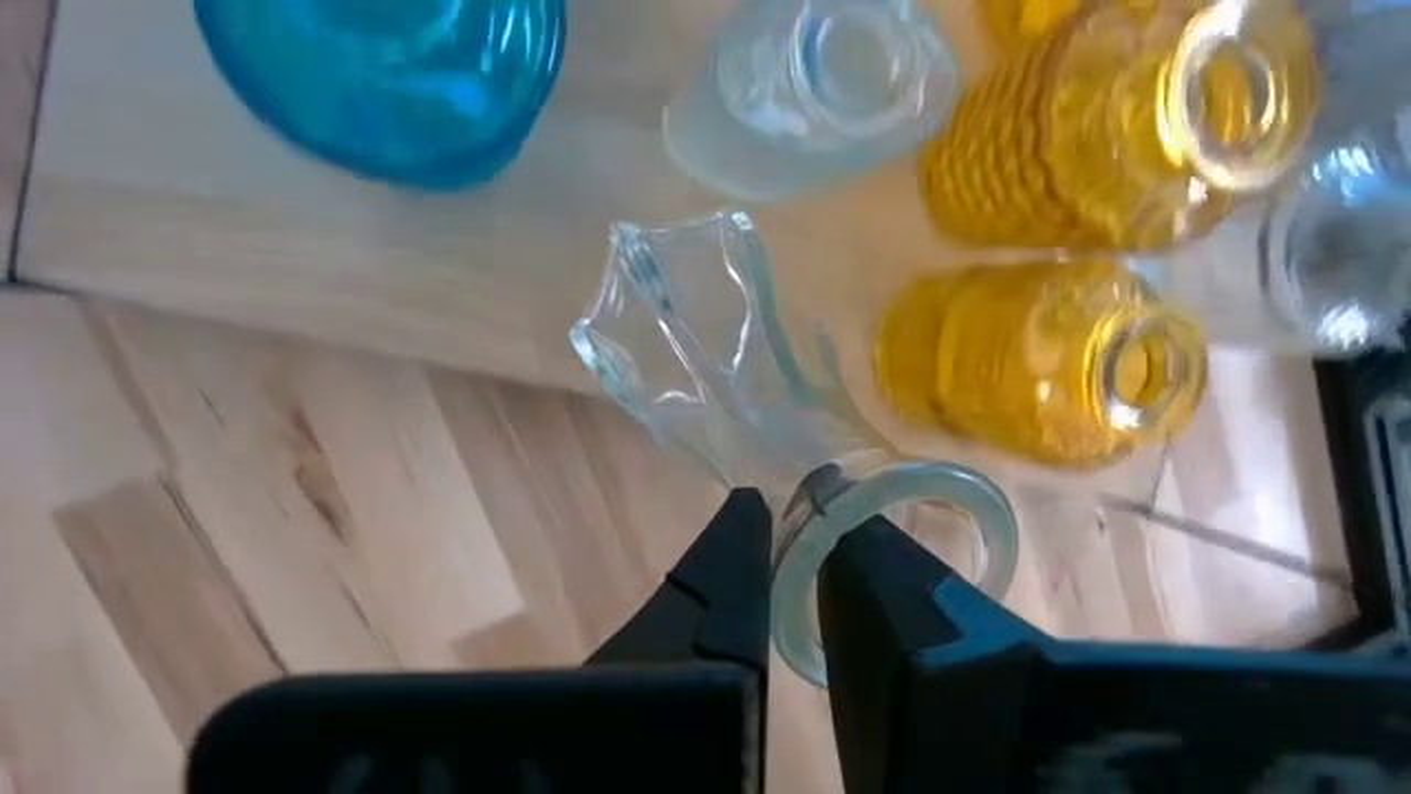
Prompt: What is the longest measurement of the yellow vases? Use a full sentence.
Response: Taking its longest dimension, the yellow vases measures about 4.0 in.

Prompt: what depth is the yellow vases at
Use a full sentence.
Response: Along the camera's viewing axis, the yellow vases is 7.6 in out.

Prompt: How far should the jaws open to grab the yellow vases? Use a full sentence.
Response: The yellow vases is roughly 2.3 in across.

